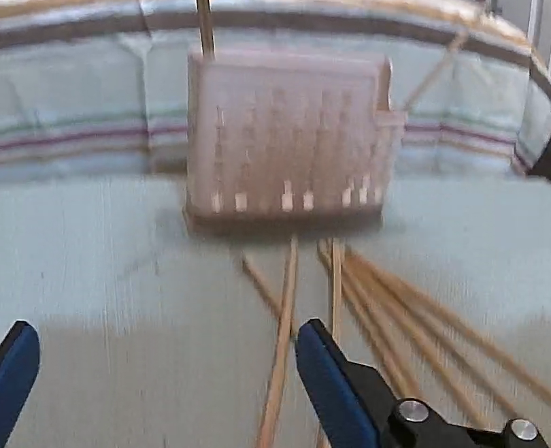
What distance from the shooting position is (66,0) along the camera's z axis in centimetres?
37.7

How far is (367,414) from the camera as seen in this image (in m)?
0.079

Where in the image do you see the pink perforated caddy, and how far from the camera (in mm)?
[288, 141], 311 mm

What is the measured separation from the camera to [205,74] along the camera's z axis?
0.269 metres

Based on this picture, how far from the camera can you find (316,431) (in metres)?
0.198

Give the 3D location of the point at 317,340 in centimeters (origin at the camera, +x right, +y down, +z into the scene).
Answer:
(1.2, 3.0, 10.7)

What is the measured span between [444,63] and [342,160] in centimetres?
34.8

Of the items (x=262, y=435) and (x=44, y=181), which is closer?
(x=262, y=435)

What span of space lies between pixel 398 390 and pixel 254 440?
9.1 cm

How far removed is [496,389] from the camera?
9.14 inches

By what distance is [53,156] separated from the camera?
462 millimetres

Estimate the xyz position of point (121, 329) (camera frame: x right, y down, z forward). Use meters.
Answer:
(-0.091, 0.065, 0.235)

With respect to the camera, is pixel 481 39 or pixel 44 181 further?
pixel 481 39

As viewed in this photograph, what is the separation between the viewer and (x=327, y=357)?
0.328 feet

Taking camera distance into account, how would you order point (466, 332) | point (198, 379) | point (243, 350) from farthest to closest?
point (466, 332)
point (243, 350)
point (198, 379)

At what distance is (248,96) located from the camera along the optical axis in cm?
28.4

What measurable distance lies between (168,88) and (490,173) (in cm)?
52.1

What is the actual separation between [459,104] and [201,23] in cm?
48.3
